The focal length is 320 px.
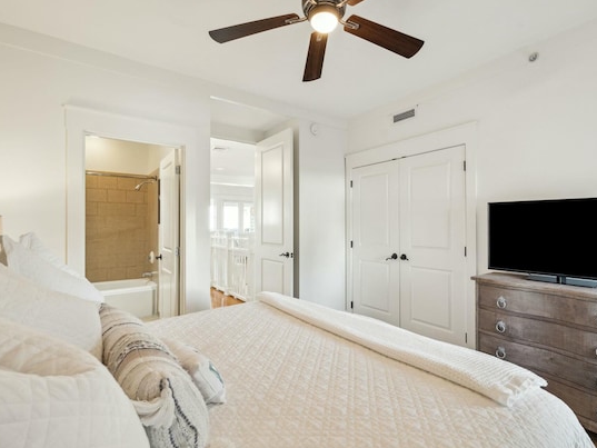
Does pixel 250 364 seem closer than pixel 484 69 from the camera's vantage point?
Yes

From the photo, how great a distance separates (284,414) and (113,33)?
271 centimetres

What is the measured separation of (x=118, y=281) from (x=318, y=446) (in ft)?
14.3

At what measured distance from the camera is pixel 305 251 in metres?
3.71

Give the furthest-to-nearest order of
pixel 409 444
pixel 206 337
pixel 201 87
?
pixel 201 87, pixel 206 337, pixel 409 444

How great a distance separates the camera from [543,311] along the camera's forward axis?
1932mm

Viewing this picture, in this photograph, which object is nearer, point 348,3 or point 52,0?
point 348,3

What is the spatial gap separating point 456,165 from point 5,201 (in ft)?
11.5

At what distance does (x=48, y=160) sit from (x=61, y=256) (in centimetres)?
69

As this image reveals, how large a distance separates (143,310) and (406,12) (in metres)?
3.86

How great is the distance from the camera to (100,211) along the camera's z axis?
4.40 m

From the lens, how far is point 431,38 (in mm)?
2324

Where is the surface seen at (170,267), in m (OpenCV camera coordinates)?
(-1.20, 0.41, 3.14)

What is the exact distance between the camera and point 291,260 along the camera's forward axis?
365 cm

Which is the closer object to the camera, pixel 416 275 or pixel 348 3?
pixel 348 3

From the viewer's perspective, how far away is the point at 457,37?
7.56ft

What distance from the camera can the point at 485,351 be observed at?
2.21 m

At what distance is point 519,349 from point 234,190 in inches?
305

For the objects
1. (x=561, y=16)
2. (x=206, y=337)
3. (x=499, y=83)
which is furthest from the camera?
(x=499, y=83)

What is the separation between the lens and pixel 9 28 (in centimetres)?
233

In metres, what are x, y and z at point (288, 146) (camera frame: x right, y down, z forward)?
(-0.11, -0.88, 3.70)

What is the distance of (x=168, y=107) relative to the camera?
293 cm

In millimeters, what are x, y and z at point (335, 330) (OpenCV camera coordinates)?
(184, 527, 1591)
